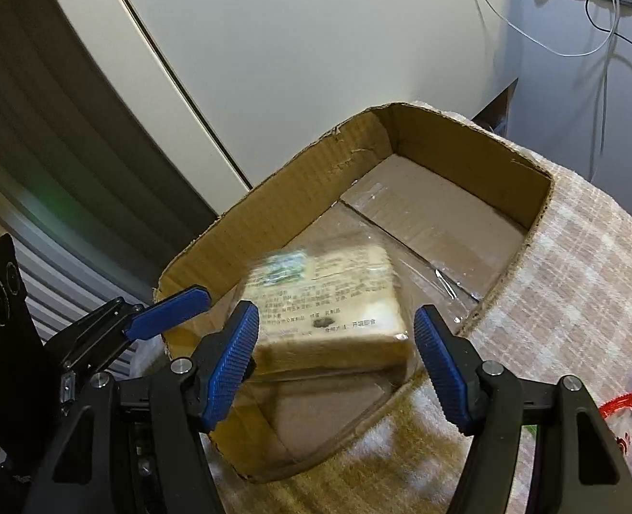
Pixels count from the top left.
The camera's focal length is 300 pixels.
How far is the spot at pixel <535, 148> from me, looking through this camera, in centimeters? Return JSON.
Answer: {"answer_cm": 56.1}
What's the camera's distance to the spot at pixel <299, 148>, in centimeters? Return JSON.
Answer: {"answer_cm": 28.3}
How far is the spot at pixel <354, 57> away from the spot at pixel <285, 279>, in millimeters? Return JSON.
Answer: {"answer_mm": 228}
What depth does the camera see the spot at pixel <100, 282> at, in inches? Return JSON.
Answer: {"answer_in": 14.0}
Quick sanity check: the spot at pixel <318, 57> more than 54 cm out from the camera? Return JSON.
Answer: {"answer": false}
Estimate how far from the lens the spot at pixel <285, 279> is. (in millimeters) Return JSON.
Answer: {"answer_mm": 197}
